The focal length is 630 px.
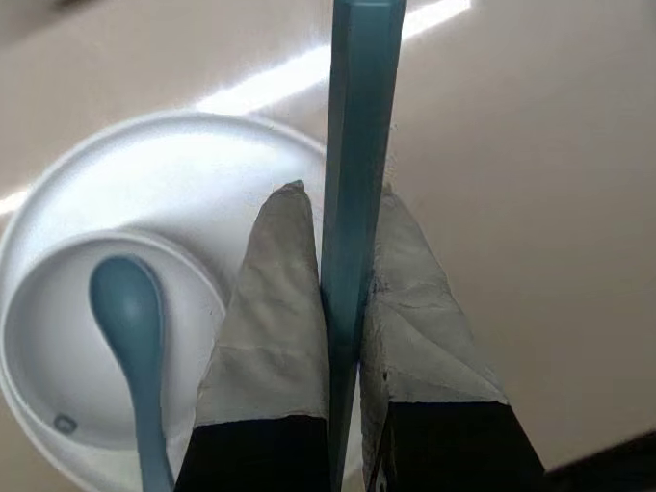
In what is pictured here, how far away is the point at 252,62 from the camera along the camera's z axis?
33.9 centimetres

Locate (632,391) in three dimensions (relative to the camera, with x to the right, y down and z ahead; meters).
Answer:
(0.178, 0.086, 0.386)

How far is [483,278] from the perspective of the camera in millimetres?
368

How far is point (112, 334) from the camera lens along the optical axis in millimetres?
326

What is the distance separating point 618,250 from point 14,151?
346 millimetres

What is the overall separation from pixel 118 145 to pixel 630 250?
29.4cm

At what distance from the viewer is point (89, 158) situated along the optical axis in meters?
0.334

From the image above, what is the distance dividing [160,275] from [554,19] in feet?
0.833

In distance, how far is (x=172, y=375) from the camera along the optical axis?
0.329 meters

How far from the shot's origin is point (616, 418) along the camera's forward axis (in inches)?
15.31

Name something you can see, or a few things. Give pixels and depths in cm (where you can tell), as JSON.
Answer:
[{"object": "single blue chopstick", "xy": [364, 76]}, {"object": "bowl", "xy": [62, 365], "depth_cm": 32.1}, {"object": "blue spoon", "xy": [126, 312], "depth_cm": 32.4}, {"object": "white plate", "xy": [178, 163], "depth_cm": 33.8}]

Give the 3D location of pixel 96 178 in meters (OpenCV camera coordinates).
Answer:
(-0.128, -0.038, 0.337)

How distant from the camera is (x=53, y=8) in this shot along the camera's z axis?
328 millimetres

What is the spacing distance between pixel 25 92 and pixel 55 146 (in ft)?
0.110

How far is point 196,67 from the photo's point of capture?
1.107 ft
